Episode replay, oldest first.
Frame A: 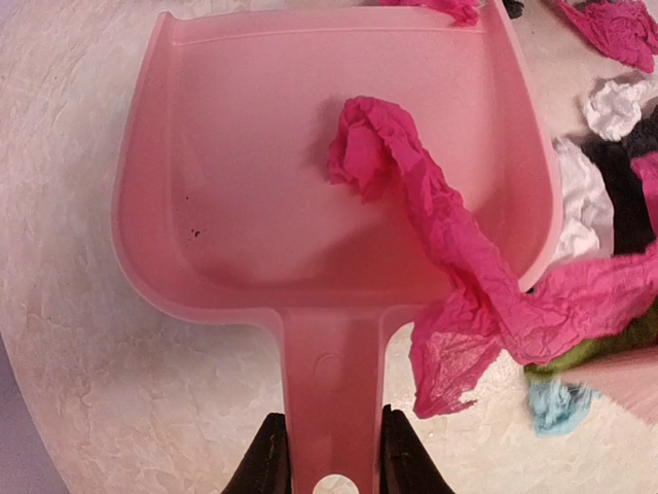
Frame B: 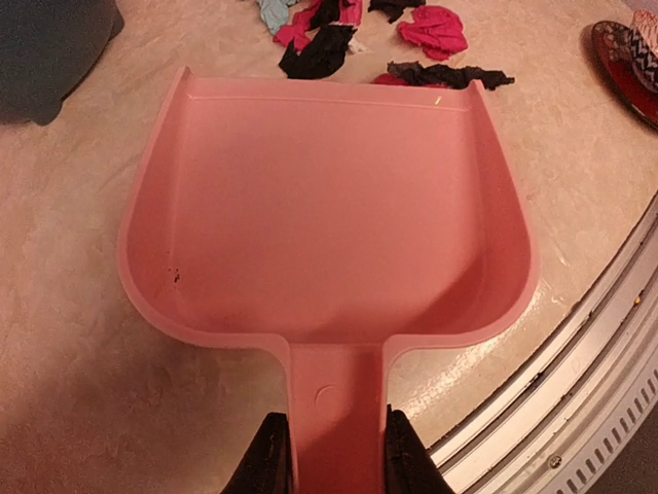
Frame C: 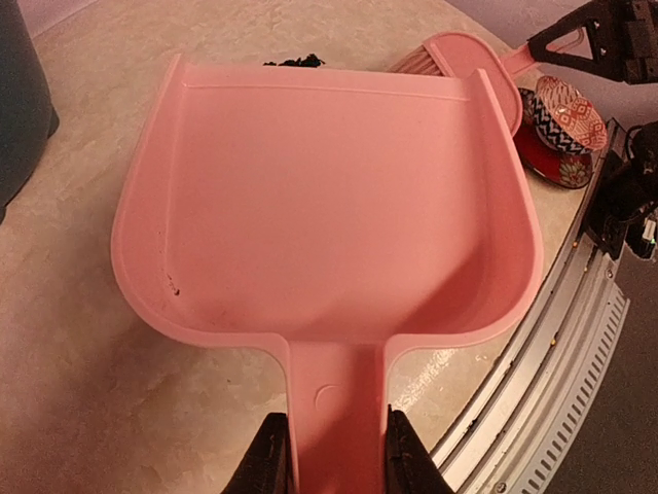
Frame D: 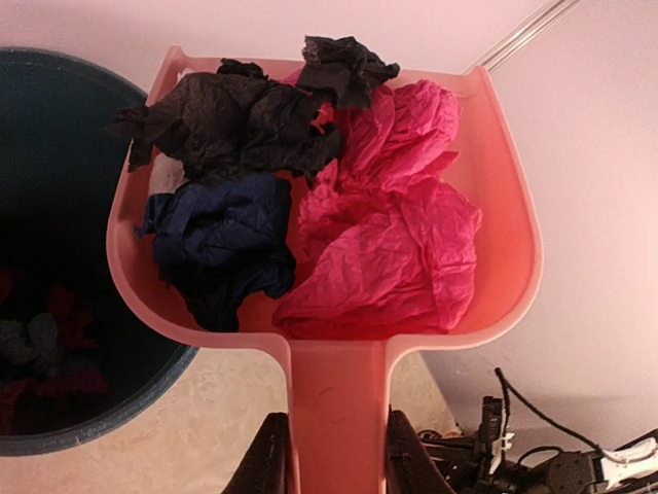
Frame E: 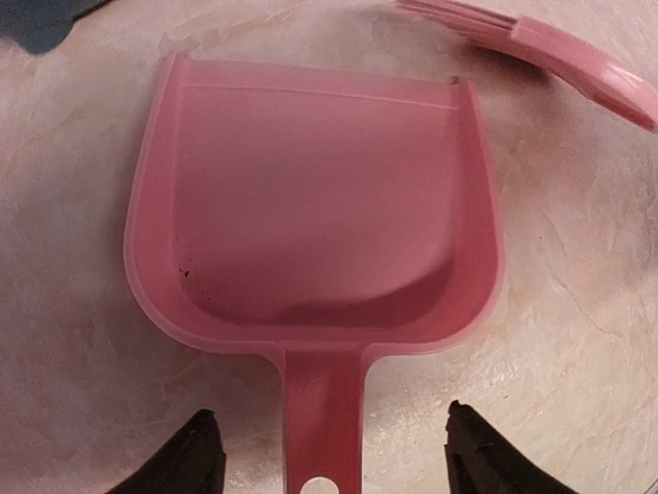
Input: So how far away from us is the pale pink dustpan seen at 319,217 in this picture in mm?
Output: 149
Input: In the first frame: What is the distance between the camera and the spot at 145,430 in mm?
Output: 217
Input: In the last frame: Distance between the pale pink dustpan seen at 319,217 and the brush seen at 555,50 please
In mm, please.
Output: 112
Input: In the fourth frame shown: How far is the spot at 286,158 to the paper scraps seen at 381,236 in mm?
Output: 42
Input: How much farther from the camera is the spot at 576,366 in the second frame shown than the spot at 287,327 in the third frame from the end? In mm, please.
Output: 95
